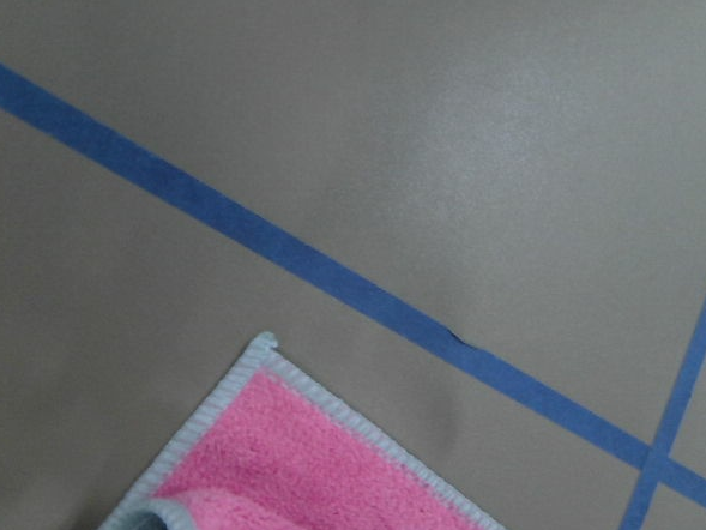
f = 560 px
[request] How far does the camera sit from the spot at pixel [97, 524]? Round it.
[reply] 15 centimetres
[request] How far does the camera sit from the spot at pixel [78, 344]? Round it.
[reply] 15 centimetres
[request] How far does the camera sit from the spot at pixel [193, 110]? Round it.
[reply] 16 centimetres
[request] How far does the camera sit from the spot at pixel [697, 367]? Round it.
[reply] 22 centimetres
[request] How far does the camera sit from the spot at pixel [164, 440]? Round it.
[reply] 16 centimetres
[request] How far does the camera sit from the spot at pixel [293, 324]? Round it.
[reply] 17 centimetres
